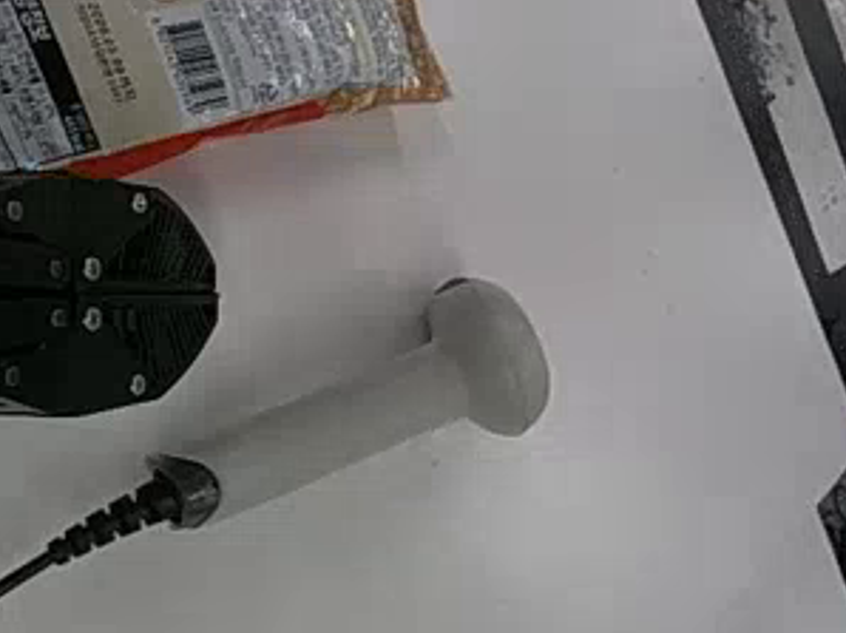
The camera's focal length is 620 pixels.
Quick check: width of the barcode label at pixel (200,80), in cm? 1.8 cm
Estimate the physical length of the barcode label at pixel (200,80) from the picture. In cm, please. 3.5 cm
